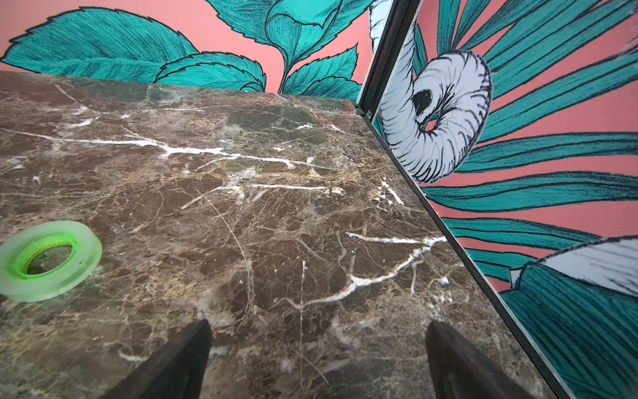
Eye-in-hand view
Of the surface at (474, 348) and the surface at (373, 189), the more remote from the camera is the surface at (373, 189).
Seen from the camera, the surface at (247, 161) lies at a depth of 259 millimeters.
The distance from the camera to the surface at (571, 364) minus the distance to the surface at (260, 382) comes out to 78 millimeters.
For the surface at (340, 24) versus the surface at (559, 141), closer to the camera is the surface at (559, 141).
